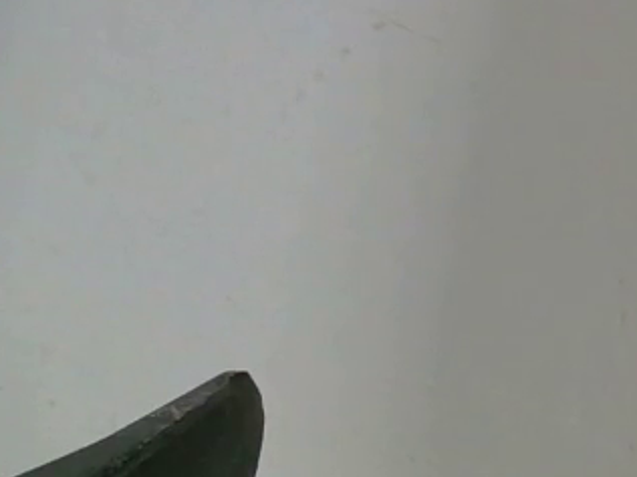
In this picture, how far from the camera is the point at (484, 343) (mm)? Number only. 356
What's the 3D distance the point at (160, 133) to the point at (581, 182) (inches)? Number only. 7.2
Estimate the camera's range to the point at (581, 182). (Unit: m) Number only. 0.380
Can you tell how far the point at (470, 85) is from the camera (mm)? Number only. 357
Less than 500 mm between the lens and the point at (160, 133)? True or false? True
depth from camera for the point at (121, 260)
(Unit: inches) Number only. 11.8
